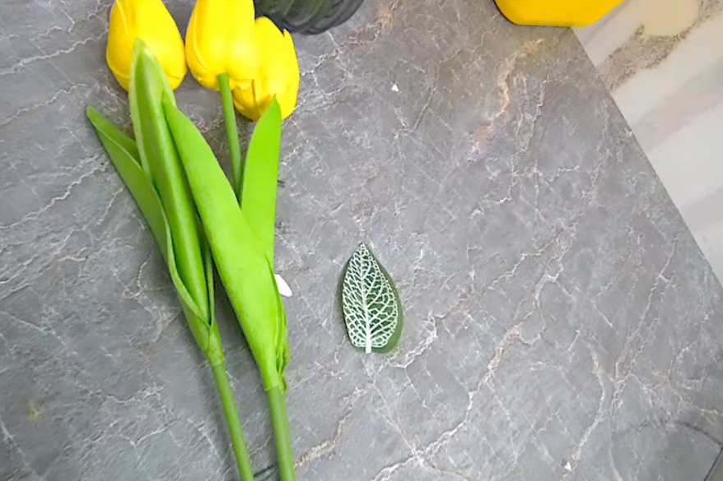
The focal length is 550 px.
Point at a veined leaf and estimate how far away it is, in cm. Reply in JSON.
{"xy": [368, 296], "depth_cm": 27.8}
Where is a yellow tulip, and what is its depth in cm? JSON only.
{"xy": [137, 22], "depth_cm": 22.9}
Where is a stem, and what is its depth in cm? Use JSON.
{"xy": [220, 372], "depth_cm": 21.4}
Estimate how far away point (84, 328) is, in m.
0.204
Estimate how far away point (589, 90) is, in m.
0.492
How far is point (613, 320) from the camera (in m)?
0.382
